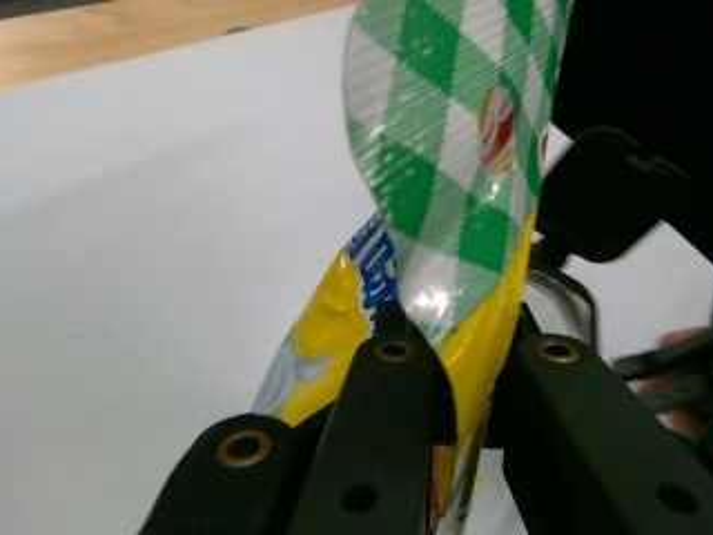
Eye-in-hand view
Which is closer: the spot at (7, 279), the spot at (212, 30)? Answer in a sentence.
The spot at (7, 279) is the nearer one.
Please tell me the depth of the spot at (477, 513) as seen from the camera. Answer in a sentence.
The depth is 27.5 cm.
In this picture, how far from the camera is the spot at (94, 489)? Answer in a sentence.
The spot at (94, 489) sits about 22.0 cm away.
